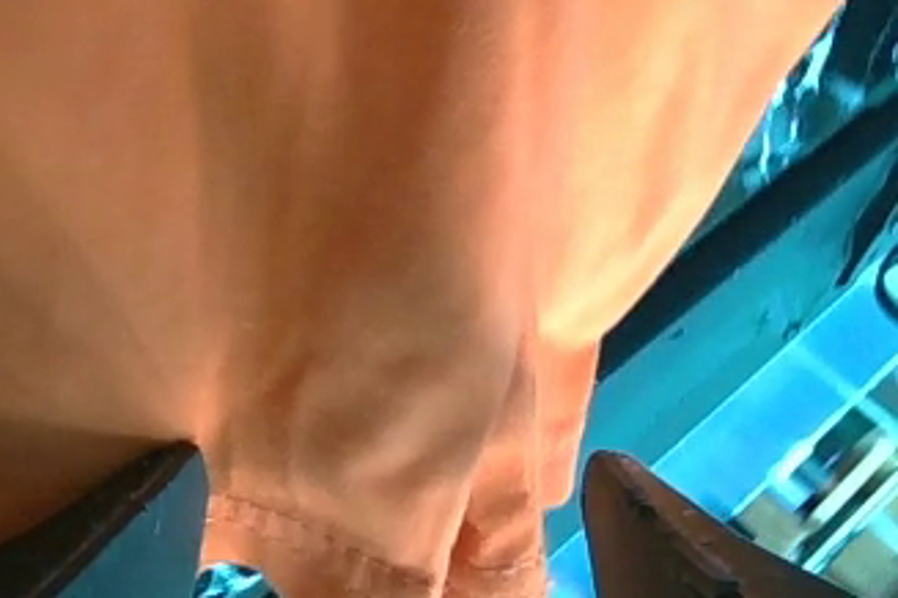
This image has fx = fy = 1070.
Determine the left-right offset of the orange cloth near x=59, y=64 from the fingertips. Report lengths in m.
0.03 m to the left
